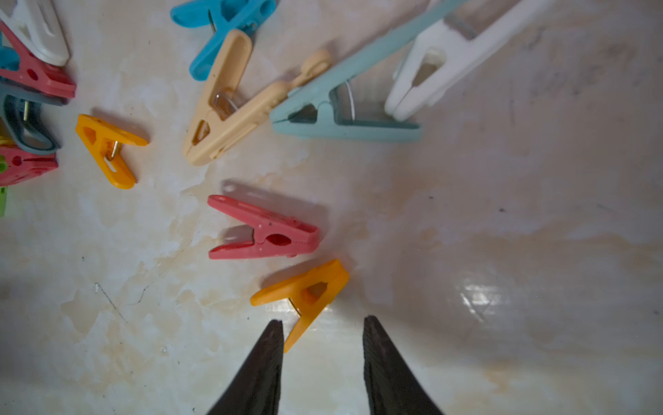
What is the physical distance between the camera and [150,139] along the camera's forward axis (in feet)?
0.45

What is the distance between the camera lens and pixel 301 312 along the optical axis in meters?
0.11

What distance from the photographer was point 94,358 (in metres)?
0.18

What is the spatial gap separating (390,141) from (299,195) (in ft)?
0.16

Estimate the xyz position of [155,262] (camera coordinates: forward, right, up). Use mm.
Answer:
(146, -107, -35)

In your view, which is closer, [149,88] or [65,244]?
[149,88]

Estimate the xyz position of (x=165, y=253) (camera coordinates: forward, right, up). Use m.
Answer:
(0.143, -0.098, -0.029)

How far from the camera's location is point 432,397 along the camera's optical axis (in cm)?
10.7

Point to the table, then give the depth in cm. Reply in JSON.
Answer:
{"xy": [502, 251], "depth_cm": 9.2}

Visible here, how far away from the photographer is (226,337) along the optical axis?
5.42 inches

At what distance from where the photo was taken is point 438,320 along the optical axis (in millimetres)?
102

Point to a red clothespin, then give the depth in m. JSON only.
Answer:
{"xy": [268, 233], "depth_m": 0.106}

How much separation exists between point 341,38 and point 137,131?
0.13 m

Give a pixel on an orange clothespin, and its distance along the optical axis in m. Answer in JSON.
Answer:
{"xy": [308, 291], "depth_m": 0.115}

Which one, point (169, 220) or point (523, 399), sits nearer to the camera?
point (523, 399)

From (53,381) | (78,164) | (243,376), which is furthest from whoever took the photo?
(53,381)

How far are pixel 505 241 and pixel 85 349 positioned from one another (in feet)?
0.93

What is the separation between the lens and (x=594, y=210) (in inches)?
3.27

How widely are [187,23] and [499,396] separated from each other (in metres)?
0.21

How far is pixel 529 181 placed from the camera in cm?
8.7
